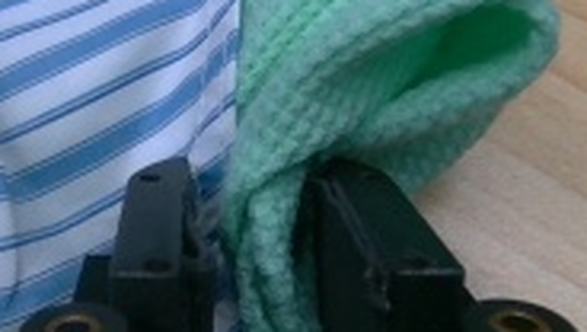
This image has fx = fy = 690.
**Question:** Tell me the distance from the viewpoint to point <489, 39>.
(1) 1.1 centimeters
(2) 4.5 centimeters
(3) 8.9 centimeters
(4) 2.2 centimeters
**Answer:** 3

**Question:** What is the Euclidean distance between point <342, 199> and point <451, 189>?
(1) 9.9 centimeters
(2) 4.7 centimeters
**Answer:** 2

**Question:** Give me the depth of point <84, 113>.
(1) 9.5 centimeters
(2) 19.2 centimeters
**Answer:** 1

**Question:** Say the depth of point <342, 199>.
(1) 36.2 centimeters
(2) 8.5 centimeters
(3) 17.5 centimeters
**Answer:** 2

